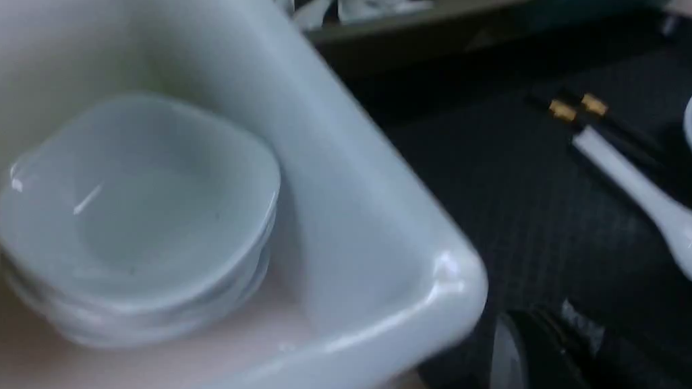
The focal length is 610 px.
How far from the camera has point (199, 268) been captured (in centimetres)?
27.2

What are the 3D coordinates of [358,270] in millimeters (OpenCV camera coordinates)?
(6, 34, 270)

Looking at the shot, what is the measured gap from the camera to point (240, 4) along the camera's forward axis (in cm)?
28.9

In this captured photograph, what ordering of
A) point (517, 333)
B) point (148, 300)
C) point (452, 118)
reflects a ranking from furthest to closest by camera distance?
point (452, 118), point (148, 300), point (517, 333)

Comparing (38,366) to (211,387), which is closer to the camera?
(211,387)

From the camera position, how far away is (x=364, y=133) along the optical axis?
0.823ft

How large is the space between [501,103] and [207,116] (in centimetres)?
27.9

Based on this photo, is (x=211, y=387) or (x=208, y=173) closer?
(x=211, y=387)

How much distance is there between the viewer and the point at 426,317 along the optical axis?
216 millimetres

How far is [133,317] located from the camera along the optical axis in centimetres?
25.5

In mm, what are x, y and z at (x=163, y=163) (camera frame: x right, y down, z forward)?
(-95, -16, 313)

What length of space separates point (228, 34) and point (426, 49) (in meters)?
0.221

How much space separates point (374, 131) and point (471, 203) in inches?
7.91

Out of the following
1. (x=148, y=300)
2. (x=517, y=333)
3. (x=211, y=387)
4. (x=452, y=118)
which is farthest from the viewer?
(x=452, y=118)

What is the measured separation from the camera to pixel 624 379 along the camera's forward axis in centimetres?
9.5

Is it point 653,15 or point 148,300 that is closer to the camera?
point 148,300

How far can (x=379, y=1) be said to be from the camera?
500mm

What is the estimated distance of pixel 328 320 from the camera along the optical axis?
319mm

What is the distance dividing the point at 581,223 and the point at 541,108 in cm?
11.6

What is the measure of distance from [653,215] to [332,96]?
301 millimetres

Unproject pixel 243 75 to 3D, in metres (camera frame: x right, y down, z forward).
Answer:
(-0.052, -0.060, 0.307)

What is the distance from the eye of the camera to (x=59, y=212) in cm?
28.2

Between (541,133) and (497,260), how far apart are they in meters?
0.140
